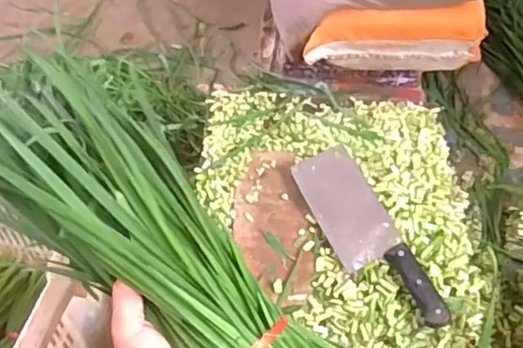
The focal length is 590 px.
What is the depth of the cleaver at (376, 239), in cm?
74.3
